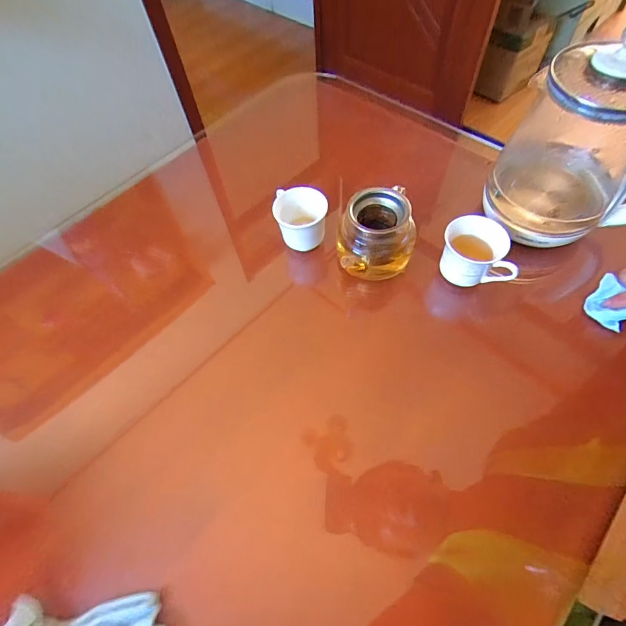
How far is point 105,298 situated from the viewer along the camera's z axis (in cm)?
170.5

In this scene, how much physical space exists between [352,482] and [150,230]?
1425 mm

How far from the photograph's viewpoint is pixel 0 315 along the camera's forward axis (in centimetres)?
144.6

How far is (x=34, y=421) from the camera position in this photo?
1.765 metres

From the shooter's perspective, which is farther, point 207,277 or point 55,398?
point 207,277

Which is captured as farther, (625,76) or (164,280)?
(164,280)

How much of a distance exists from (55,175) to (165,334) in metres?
0.990

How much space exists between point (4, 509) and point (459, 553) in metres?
0.606

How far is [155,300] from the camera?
1.968 metres

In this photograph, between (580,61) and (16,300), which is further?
(16,300)

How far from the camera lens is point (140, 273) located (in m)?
1.795

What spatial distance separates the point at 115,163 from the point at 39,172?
31.4 centimetres

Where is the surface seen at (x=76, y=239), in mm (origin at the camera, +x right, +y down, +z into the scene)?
(-907, -283, 1421)

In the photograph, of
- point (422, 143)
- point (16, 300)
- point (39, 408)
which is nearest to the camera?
point (422, 143)

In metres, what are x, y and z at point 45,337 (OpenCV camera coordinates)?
(-1.175, 0.109, 1.623)

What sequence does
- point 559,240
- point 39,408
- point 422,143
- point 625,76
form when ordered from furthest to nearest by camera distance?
point 39,408, point 422,143, point 559,240, point 625,76

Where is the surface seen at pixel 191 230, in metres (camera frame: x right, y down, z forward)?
(-0.620, -0.422, 1.883)

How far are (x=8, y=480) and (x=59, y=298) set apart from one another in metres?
1.281

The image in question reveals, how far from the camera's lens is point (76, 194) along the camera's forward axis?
1.767 m

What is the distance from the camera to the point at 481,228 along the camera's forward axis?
0.456m

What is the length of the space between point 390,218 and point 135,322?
1804 mm

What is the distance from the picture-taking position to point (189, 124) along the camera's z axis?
61.61 inches

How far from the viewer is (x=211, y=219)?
1948 millimetres
